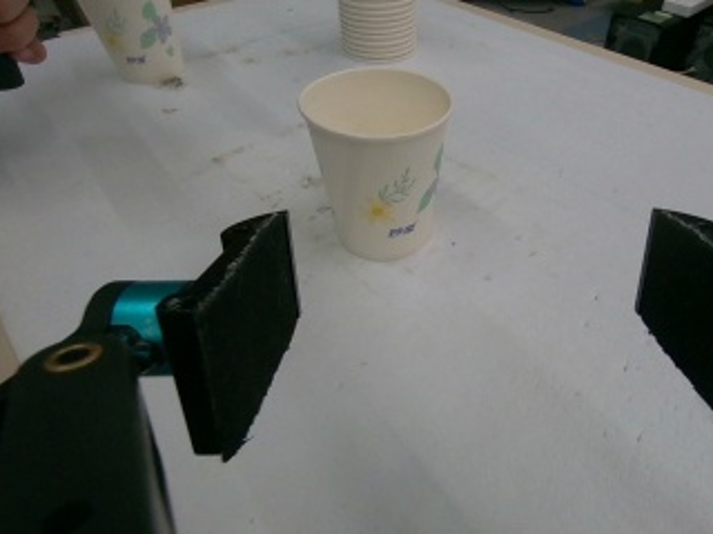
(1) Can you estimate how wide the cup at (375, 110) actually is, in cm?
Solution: 6cm
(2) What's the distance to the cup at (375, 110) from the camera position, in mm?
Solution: 258mm
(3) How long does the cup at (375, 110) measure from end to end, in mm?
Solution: 97mm
